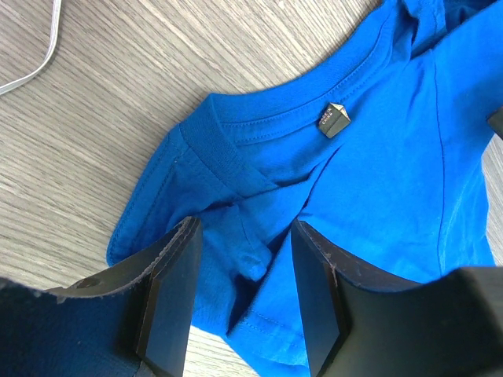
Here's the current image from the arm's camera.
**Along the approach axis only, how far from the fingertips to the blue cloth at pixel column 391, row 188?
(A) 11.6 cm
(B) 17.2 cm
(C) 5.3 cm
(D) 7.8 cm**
(C) 5.3 cm

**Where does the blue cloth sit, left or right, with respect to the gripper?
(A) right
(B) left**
(A) right

